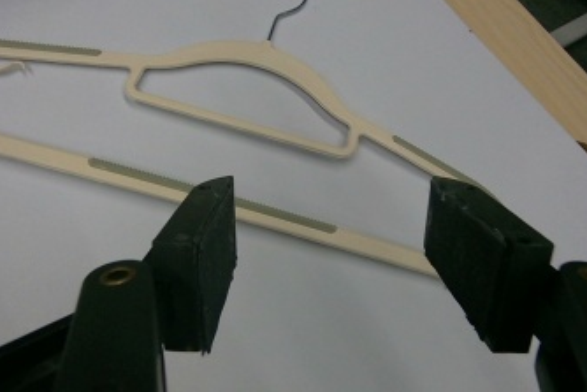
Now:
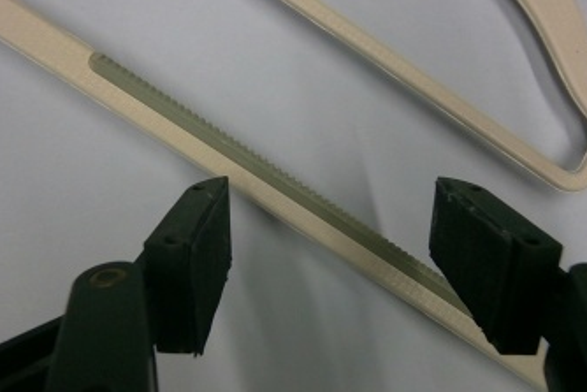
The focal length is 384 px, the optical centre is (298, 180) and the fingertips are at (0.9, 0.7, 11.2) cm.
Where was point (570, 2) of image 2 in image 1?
[316, 75]
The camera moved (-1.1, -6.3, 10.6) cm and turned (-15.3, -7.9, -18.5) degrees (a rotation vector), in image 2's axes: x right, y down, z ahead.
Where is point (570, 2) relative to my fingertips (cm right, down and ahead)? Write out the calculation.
In image 1: (316, 75)
Lens distortion: small
Without the rotation = (316, 75) rotated by (15.3, 7.9, 18.5) degrees = (430, -27)
Parallax in x = 430 − 570 = -140 px
Pixels from centre = 430 − 298 = 132 px
Depth = (focal length × move right − pixels from centre × move ahead) ÷ parallax = (384 × (-1.1) − 132 × 10.6) ÷ (-140) = (-422.4 − 1399.2) ÷ (-140) = -1821.6 ÷ (-140) = 13.0 cm
Right of the camera = (x − centre x) × depth ÷ focal length = (570 − 298) × 13.0 ÷ 384 = 9.2 cm
Down from the camera = (y − centre y) × depth ÷ focal length = (2 − 180) × 13.0 ÷ 384 = -6.0 cm
Offset = (right, down, depth) − fingertips = (9.2, -6.0, 13.0) − (0.9, 0.7, 11.2) = (8.3, -6.7, 1.8) cm
Would the fingertips close on that exact spot? no
